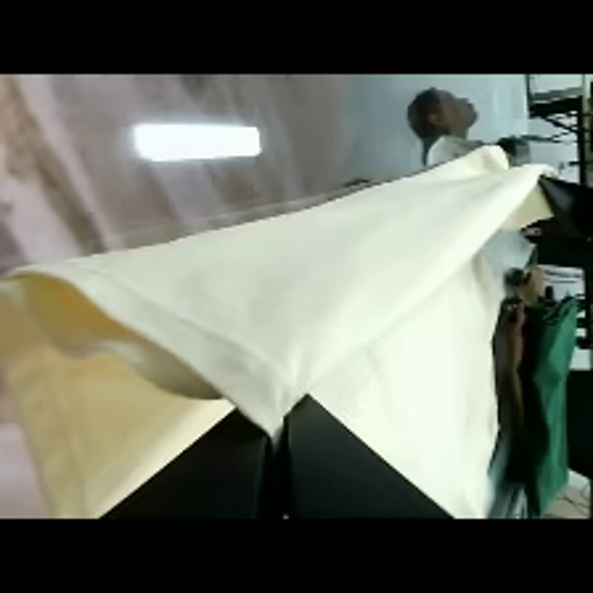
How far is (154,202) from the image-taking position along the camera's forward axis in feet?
0.927

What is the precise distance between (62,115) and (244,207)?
125mm

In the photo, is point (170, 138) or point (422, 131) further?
point (422, 131)

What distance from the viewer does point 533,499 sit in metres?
0.940

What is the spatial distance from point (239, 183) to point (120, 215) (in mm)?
92

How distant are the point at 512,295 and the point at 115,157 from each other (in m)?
0.768

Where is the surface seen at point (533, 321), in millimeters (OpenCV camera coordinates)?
(356, 20, 882)

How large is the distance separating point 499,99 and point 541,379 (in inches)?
15.44

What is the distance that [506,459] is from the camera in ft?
2.962

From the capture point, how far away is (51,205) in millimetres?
235

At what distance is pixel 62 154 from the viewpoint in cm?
23.9

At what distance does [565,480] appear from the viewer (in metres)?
1.043

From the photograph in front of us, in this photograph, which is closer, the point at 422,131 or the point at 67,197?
the point at 67,197

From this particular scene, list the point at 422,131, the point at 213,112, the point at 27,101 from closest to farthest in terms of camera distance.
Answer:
the point at 27,101, the point at 213,112, the point at 422,131

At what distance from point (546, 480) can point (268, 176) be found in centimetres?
77.3

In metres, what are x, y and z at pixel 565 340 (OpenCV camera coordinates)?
(0.410, 0.047, 0.903)

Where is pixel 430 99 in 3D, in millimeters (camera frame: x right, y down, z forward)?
(150, -202, 619)

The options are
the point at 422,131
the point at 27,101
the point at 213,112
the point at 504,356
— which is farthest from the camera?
the point at 504,356

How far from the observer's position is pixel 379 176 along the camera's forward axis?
1.694 feet

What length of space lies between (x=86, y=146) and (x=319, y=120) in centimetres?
20.8

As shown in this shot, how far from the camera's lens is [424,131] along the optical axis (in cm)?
60.9

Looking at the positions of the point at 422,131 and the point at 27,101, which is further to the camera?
the point at 422,131

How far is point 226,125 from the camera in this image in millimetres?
330
